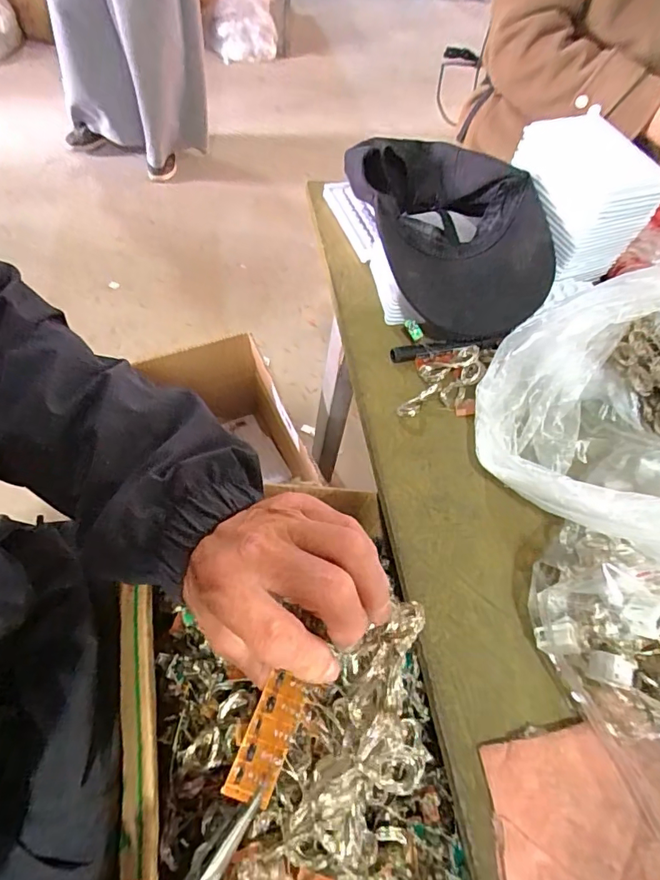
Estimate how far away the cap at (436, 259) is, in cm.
51.8
